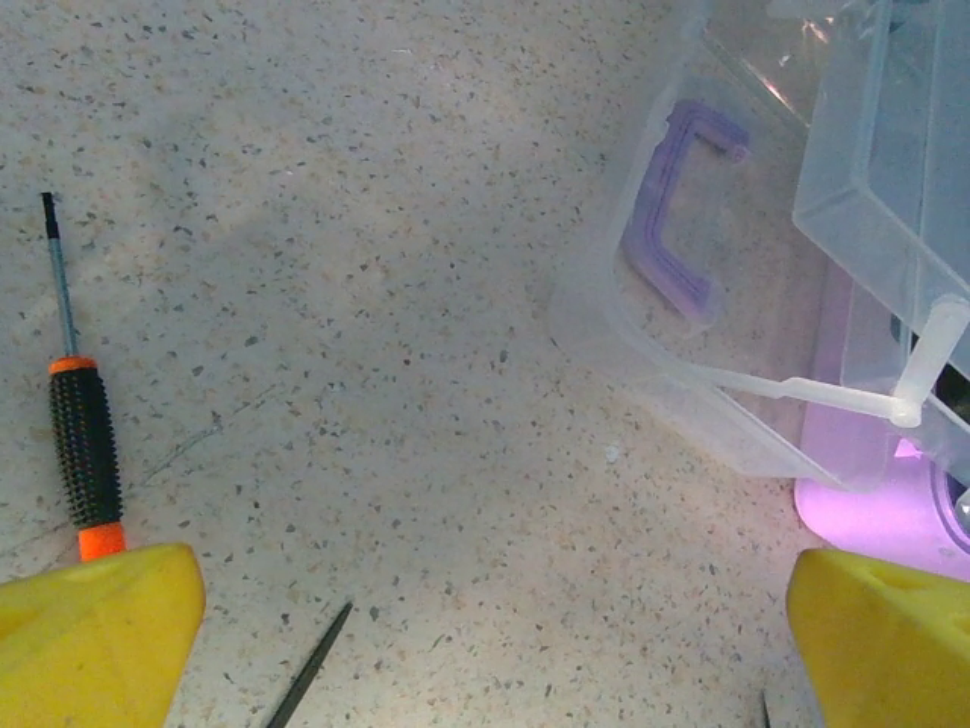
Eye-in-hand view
Q: If something is placed just left of the black-and-orange screwdriver located at (84,448) in the picture, is it on the side of the black-and-orange screwdriver located at (84,448) that faces the purple handle located at (650,205)?
A: No.
Q: If a grayscale depth render shows close things white and distant things black, which would be whiter, the black-and-orange screwdriver located at (84,448) or the purple handle located at (650,205)?
A: The black-and-orange screwdriver.
Q: Suppose the wrist-camera picture is spun 180 degrees. Of the purple handle located at (650,205) or the black-and-orange screwdriver located at (84,448), which ends up closer to the image's bottom?
A: The purple handle.
Q: Scanning the photo from top to bottom, which of the black-and-orange screwdriver located at (84,448) or the purple handle located at (650,205) would you reach first?
A: The purple handle.
Q: If this photo were printed as a transparency, would the purple handle located at (650,205) appear on the left or right when viewed face-down?
A: Left.
